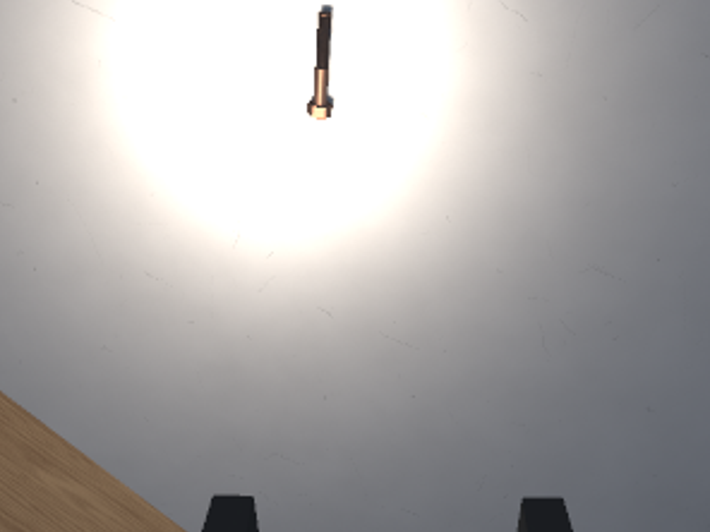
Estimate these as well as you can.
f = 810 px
Q: distance pixel x=538, y=137 and the bolt @ x=320, y=101
I need it in centimetres.
A: 9.6
Q: What's the camera depth reading for the bolt @ x=320, y=101 (centimetres)?
A: 34.7
Q: Depth to pixel x=538, y=137, please. I need it in centimetres.
A: 35.7
Q: If I'm looking through this camera, how far away is pixel x=111, y=156 (centimetres)?
A: 37.3
Q: What's the distance to pixel x=375, y=152 from the camera position (centimetres)?
A: 36.5
Q: Kindly provide the distance between pixel x=188, y=279 and pixel x=375, y=152. I need it in centimetres.
A: 11.4
Q: Looking at this photo, what's the depth of pixel x=605, y=197 (centimetres)?
A: 36.9
Q: depth from camera for pixel x=188, y=279
I need it in centimetres.
A: 40.4
